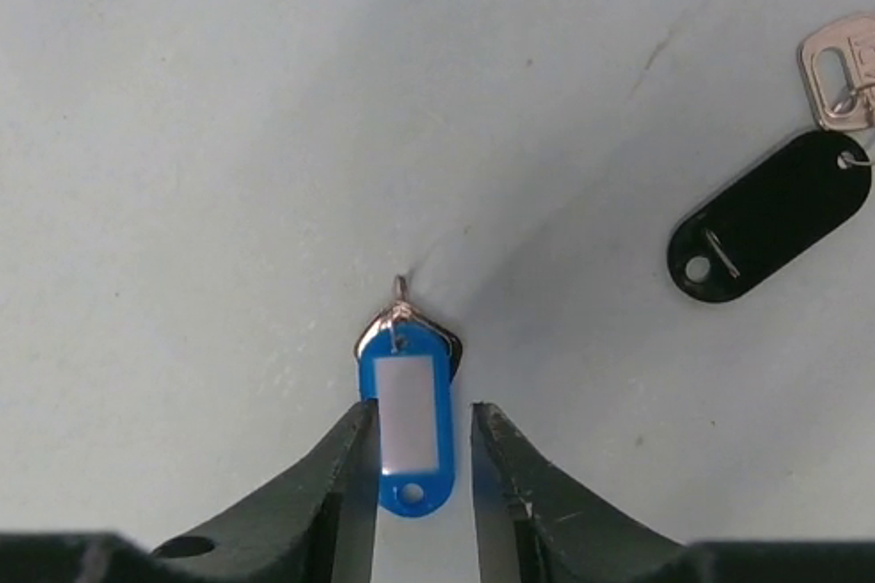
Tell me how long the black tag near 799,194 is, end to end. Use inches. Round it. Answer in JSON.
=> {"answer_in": 2}
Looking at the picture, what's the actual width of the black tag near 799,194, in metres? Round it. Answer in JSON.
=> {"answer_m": 0.02}
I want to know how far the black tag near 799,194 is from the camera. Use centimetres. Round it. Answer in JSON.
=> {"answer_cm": 15}
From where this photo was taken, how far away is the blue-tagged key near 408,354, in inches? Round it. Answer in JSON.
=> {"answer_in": 7}
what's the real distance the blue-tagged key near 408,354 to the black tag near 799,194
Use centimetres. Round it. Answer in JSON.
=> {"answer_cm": 10}
